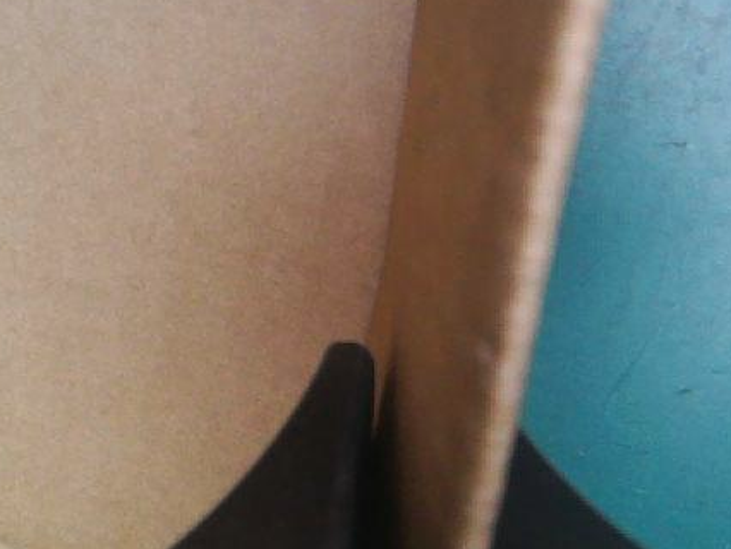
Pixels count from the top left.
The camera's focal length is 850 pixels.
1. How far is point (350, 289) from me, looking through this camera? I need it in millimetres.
194 mm
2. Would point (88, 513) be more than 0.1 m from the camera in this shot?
yes
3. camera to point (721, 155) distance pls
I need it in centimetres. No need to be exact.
18 cm
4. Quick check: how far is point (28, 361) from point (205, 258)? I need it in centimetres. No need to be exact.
5 cm
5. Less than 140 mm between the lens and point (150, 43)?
no
